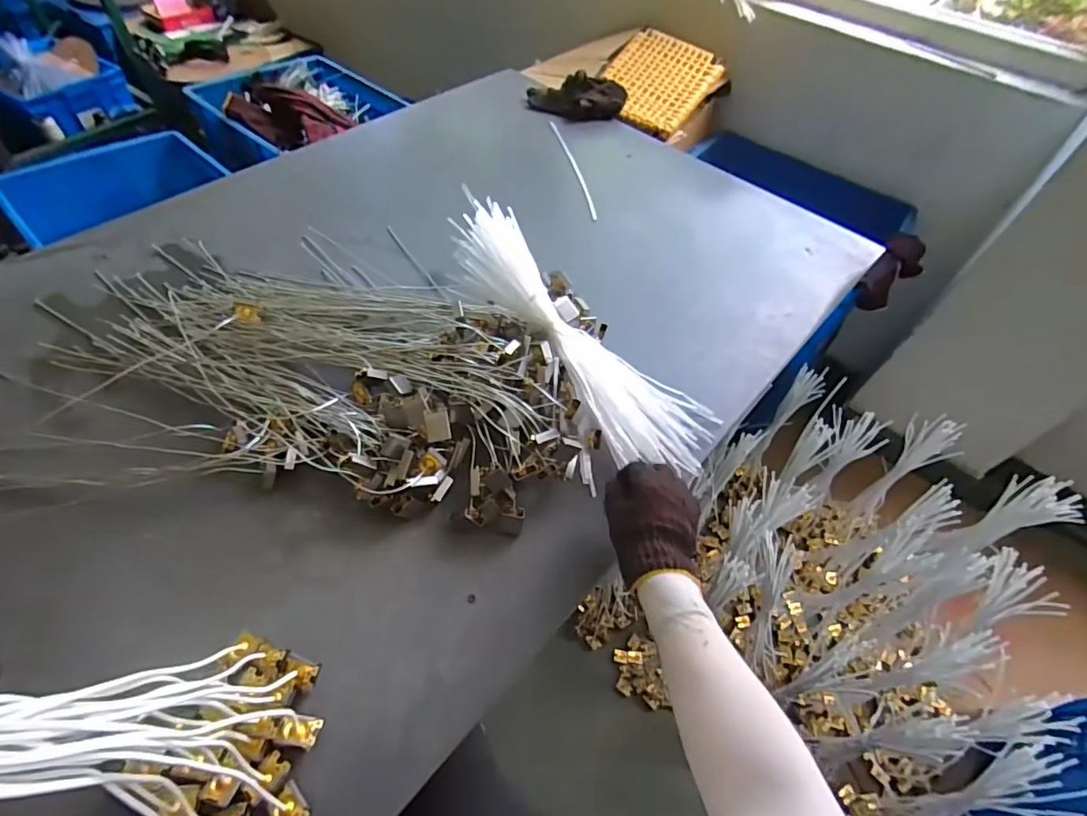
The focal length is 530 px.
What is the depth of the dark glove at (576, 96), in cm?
121.5
